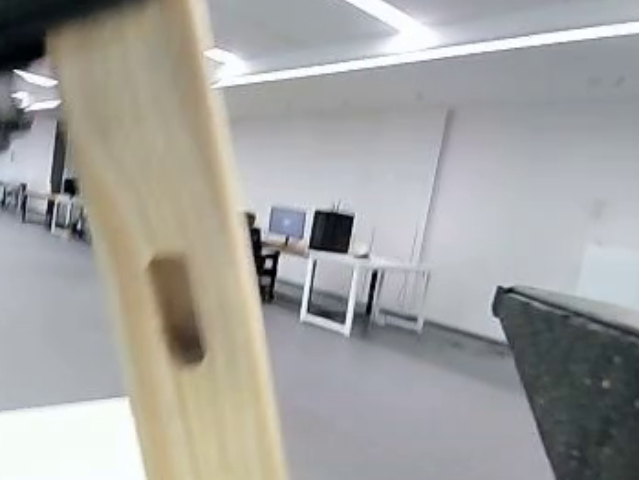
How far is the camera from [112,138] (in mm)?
110

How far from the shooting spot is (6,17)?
101mm

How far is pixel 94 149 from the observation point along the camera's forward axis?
110 millimetres

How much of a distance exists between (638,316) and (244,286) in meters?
0.068

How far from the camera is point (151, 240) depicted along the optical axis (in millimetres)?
111

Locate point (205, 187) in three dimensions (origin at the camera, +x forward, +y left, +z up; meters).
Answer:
(0.112, 0.023, 0.011)

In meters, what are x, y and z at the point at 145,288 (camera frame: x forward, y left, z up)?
(0.111, 0.036, -0.010)

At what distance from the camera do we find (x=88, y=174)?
0.358 feet

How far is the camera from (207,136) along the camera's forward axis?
0.112m

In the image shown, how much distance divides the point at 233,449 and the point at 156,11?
0.095 metres

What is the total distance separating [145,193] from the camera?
11.1cm

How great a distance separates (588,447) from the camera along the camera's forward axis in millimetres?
76

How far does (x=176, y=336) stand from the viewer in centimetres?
11.7

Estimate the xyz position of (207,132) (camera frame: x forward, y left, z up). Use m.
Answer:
(0.112, 0.023, 0.022)
